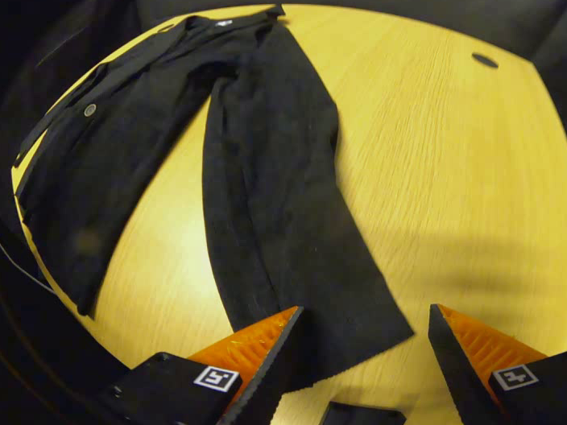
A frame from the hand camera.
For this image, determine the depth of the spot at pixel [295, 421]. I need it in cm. 14.3
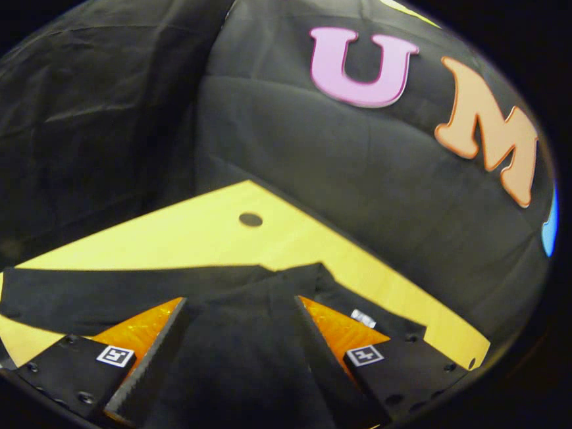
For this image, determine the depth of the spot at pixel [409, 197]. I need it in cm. 46.6
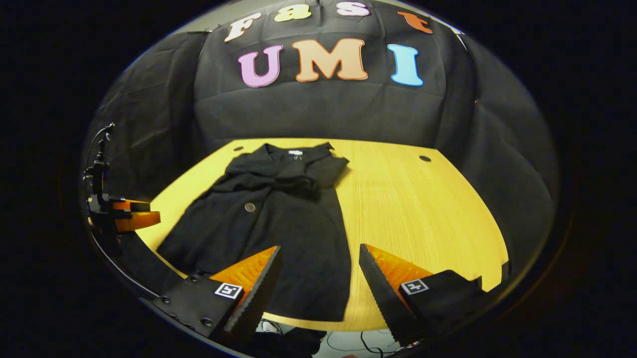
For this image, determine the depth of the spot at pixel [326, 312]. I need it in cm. 16.9
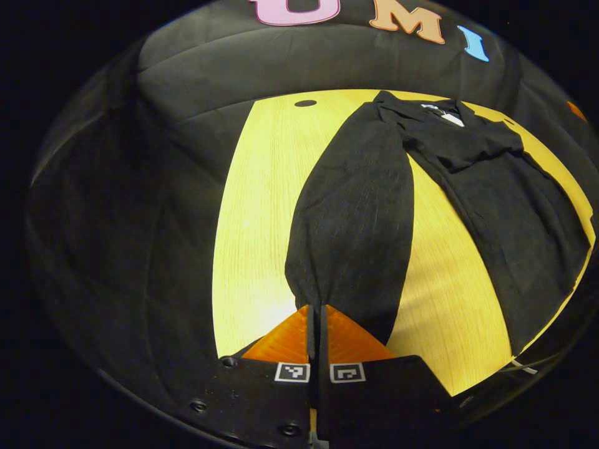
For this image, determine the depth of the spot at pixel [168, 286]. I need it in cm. 35.6
